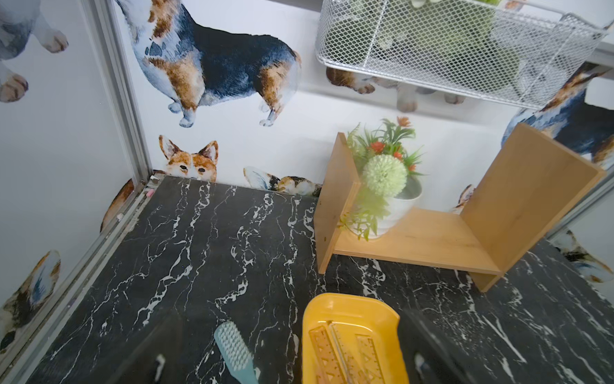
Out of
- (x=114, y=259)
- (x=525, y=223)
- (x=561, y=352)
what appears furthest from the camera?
(x=561, y=352)

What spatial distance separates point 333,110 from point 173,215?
425 millimetres

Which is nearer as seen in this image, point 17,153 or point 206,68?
point 17,153

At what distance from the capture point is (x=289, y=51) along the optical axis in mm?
461

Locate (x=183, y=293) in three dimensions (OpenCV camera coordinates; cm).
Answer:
(-21.5, 16.4, 38.4)

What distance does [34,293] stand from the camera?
33.2cm

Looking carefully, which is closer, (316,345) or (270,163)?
(316,345)

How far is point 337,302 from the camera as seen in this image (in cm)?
38.8

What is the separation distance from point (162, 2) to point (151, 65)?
4.33 inches

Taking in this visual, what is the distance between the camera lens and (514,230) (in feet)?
1.489

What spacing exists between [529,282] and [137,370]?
80.8cm

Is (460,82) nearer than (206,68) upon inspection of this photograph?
Yes

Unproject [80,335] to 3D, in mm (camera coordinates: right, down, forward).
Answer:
(-325, 193, 307)

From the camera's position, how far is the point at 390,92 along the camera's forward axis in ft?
1.735

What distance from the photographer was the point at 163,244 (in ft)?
1.449

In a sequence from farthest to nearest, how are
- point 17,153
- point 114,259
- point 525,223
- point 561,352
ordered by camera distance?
point 561,352
point 525,223
point 114,259
point 17,153

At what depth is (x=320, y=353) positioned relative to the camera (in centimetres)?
36.9

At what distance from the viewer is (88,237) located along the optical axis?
1.415 feet

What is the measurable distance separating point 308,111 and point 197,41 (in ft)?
0.843

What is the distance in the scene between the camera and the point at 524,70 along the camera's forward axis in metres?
0.398

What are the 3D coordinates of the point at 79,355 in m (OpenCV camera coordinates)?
(-0.310, 0.208, 0.292)

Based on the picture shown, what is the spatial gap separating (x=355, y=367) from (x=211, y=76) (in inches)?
22.23

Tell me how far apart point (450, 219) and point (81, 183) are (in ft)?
2.592
